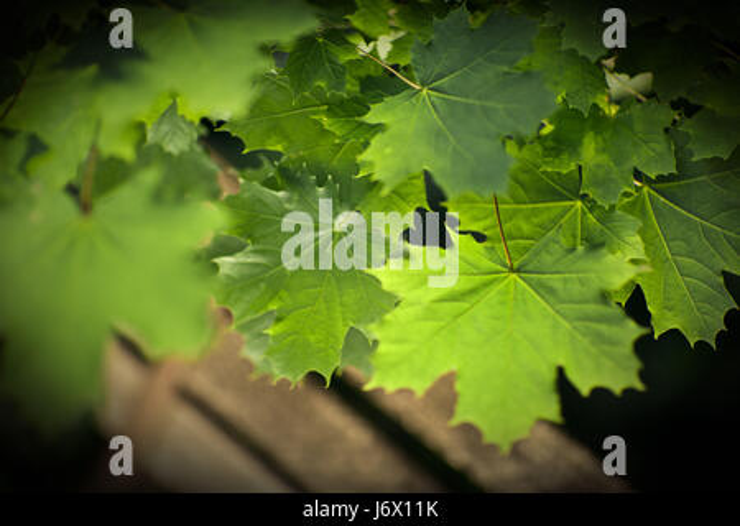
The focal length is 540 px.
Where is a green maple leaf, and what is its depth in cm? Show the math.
Position in the image: (510, 331)
Edge pixels: (379, 347), (625, 318)
Apparent size = √((625 - 379)² + (347 - 318)²) = 248 px
Real size ≈ 12.5 cm
Distance = focal length × real size / apparent size = 540 × 12.5 / 248 = 27.2 cm
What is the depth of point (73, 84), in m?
0.24
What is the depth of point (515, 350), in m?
0.27
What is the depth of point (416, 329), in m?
0.27
